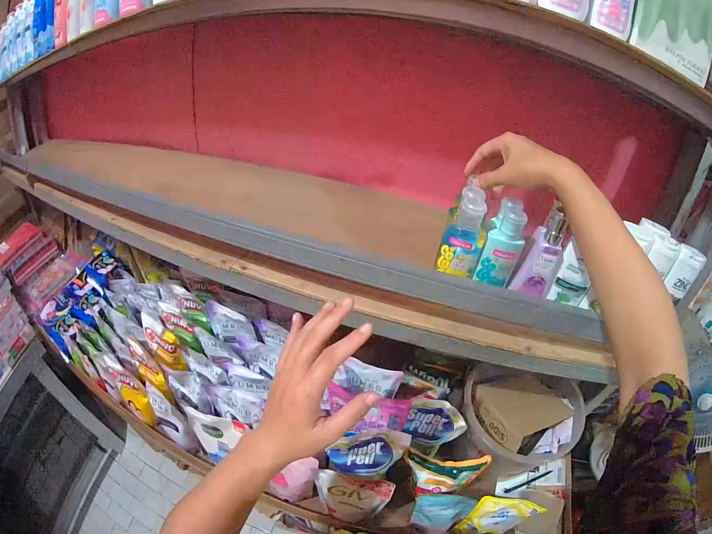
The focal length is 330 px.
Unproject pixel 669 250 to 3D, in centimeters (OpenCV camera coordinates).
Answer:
(40.2, -1.7, 28.0)

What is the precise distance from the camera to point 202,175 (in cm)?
59.6

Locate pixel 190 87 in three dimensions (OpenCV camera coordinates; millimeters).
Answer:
(-400, -403, 611)

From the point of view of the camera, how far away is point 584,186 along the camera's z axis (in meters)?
0.25

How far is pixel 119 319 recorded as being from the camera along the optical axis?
66.4 centimetres

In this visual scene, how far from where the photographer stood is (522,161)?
303mm

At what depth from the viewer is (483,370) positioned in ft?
2.02

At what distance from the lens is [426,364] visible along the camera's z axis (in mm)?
776

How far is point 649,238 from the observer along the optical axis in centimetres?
28.9

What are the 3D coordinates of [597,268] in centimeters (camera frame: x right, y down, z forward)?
(22.3, 0.3, 24.6)

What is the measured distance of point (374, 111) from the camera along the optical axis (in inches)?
22.47

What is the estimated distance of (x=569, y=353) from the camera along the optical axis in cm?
34.2
